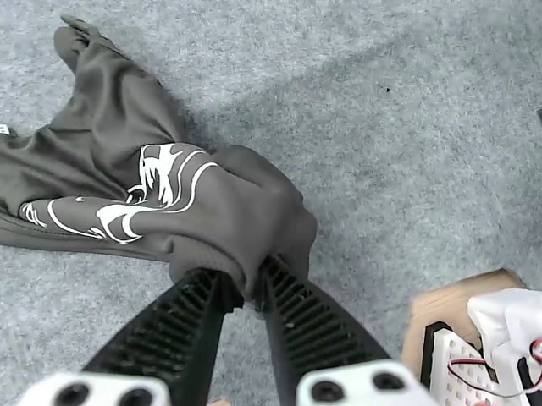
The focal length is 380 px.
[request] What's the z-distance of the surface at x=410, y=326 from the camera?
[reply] 30.1 cm
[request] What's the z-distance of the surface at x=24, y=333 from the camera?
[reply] 29.1 cm
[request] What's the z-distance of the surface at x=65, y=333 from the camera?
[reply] 29.1 cm
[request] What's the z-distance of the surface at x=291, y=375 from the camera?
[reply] 8.1 cm
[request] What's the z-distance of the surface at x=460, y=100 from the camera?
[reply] 32.9 cm
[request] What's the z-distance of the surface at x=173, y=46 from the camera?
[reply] 32.9 cm
